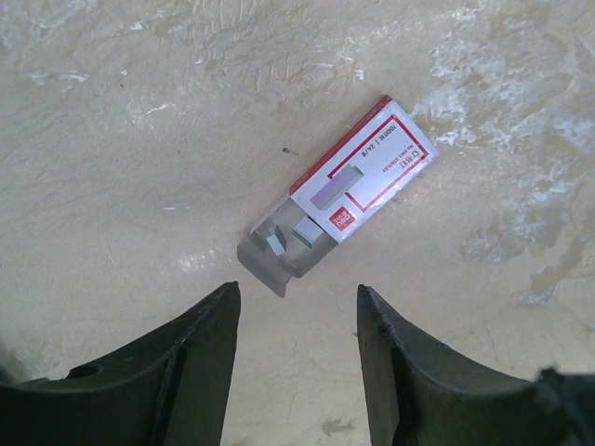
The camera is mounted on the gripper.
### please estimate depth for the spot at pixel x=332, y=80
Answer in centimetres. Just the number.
19

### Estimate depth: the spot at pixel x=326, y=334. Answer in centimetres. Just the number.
25

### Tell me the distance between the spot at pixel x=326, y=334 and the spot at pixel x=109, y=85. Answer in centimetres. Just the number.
18

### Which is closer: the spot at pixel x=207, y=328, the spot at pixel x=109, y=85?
spot at pixel x=207, y=328

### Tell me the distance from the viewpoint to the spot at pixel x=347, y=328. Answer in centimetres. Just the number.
24

